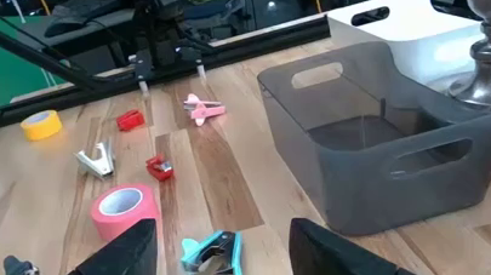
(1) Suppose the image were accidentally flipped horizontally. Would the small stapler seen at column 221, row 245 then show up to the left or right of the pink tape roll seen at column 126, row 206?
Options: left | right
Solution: left
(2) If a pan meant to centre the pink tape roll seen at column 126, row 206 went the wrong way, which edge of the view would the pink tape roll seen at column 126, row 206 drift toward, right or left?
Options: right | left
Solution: left
